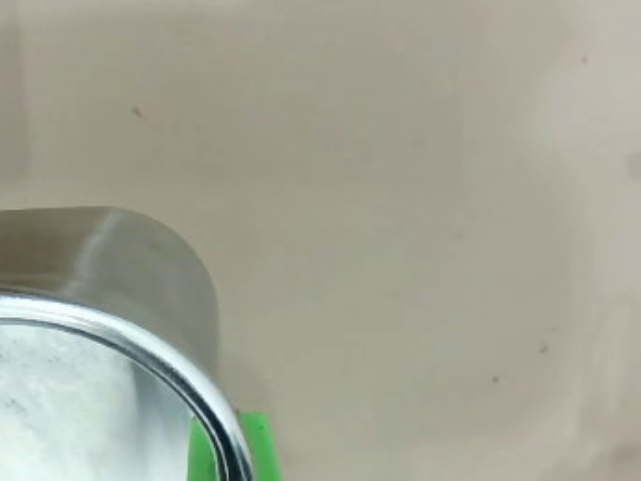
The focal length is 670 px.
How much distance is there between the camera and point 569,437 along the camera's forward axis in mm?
284

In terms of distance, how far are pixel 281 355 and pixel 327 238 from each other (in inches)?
2.09

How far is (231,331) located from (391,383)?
6.9 centimetres

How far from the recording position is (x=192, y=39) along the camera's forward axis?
22.4cm

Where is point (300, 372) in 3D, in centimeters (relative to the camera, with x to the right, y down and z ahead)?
(-0.8, 5.3, 27.0)

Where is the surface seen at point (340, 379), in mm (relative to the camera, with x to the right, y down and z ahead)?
(9, 57, 272)

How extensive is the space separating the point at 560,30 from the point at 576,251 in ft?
0.278

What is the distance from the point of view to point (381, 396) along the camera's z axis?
0.902 ft

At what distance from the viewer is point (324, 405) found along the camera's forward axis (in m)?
0.276

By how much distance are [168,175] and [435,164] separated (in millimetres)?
96

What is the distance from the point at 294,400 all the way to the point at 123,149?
0.123m

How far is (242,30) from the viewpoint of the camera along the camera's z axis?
0.223 meters

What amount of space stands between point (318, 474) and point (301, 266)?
0.330ft

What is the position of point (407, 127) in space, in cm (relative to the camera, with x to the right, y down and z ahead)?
(3.1, -4.0, 23.6)

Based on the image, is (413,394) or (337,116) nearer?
(337,116)

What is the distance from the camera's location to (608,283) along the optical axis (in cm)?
25.8

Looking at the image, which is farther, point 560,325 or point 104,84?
point 560,325

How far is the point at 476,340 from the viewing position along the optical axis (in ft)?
0.873

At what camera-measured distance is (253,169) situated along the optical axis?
9.48 inches

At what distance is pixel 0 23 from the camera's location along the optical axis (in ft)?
0.718
